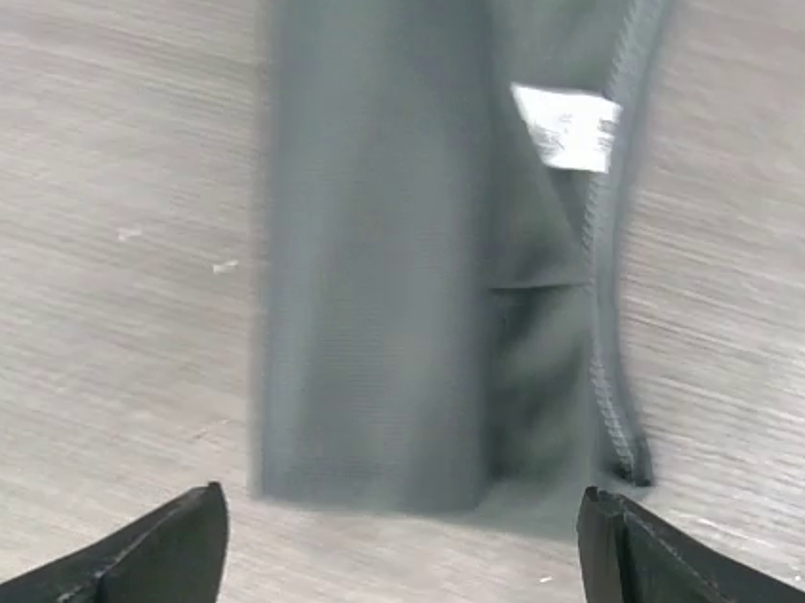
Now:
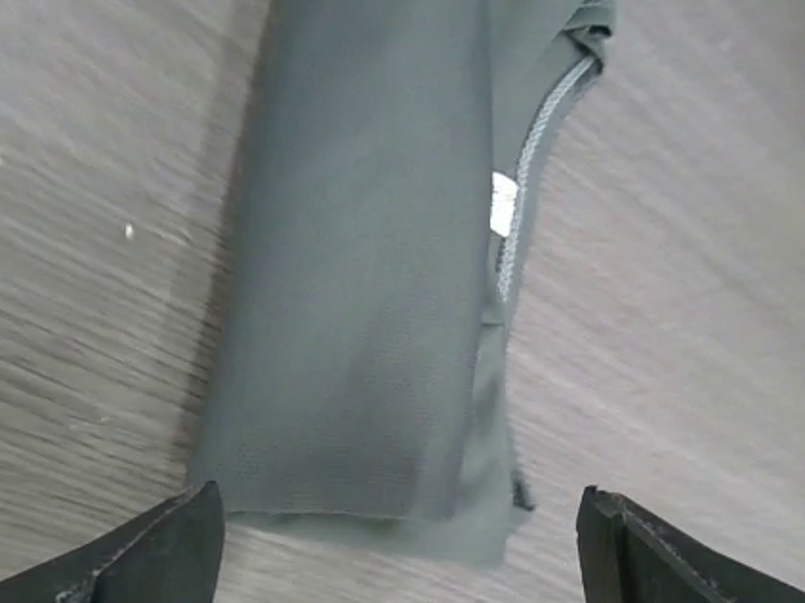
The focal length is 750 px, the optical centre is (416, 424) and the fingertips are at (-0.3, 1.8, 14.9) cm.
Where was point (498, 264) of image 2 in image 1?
[587, 205]
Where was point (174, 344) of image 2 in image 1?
[264, 355]
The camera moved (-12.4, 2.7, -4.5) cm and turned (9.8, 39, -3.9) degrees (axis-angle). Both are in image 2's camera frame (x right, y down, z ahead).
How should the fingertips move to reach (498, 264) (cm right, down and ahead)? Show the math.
Same point in image 1: (587, 205)
Lens distortion: small
Without the rotation = (587, 205) rotated by (-9.8, -39, 3.9) degrees = (62, 326)
Parallax in x = 62 - 498 = -436 px
Pixels from centre = 62 - 416 = -354 px
Depth = (focal length * move right - pixels from centre * move ahead) / parallax = (750 * (-12.4) - (-354) * (-4.5)) / (-436) = (-9300 - 1593) / (-436) = -10893 / (-436) = 25.0 cm
Right of the camera = (x - centre x) * depth / focal length = (498 - 416) * 25.0 / 750 = 2.7 cm
Down from the camera = (y - centre y) * depth / focal length = (264 - 424) * 25.0 / 750 = -5.3 cm
Offset = (right, down, depth) - fingertips = (2.7, -5.3, 25.0) - (-0.3, 1.8, 14.9) = (3.0, -7.1, 10.1) cm
Between the fingers? no
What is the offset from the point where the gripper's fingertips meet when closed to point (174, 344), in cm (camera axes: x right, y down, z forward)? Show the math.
Same point in image 1: (264, 355)
Lens distortion: small
Without the rotation = (264, 355) rotated by (-9.8, -39, 3.9) degrees = (-487, 447)
Parallax in x = -487 - 174 = -661 px
Pixels from centre = -487 - 416 = -903 px
Depth = (focal length * move right - pixels from centre * move ahead) / parallax = (750 * (-12.4) - (-903) * (-4.5)) / (-661) = (-9300 - 4063.5) / (-661) = -13363.5 / (-661) = 20.2 cm
Right of the camera = (x - centre x) * depth / focal length = (174 - 416) * 20.2 / 750 = -6.5 cm
Down from the camera = (y - centre y) * depth / focal length = (344 - 424) * 20.2 / 750 = -2.2 cm
Offset = (right, down, depth) - fingertips = (-6.5, -2.2, 20.2) - (-0.3, 1.8, 14.9) = (-6.2, -4.0, 5.3) cm
Between the fingers? no
